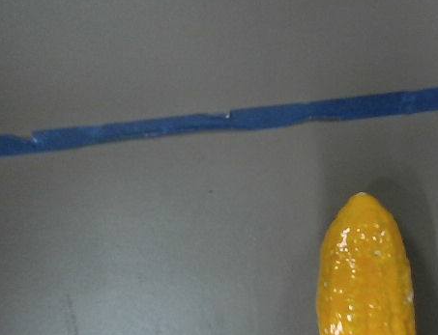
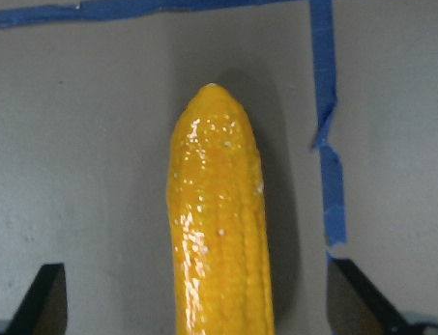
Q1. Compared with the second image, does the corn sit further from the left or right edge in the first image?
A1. left

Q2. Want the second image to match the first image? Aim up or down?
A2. up

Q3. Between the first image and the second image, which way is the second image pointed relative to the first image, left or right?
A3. right

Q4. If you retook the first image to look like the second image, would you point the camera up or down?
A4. down

